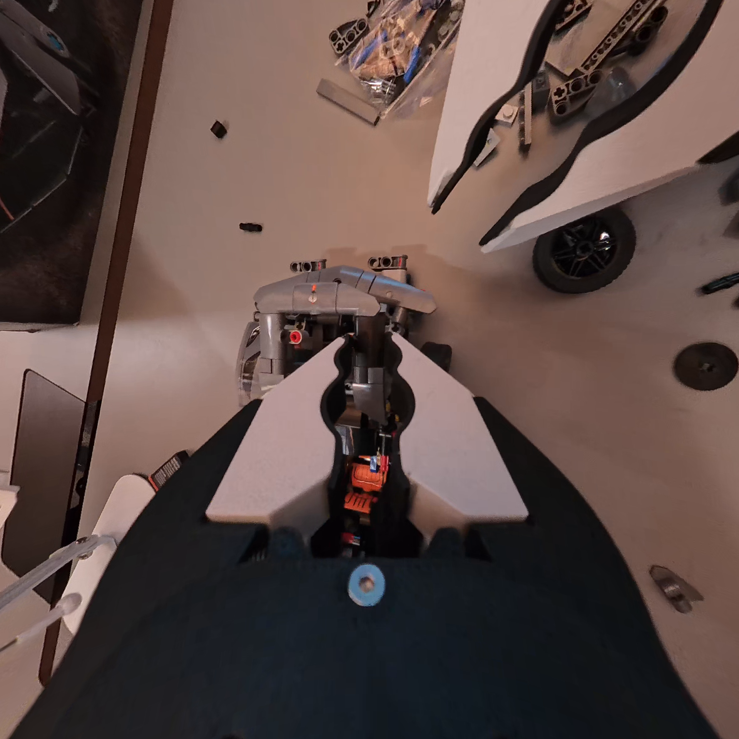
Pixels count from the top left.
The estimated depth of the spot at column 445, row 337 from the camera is 0.195m.
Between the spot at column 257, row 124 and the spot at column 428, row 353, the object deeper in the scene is the spot at column 257, row 124.
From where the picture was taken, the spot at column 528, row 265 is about 0.177m away.
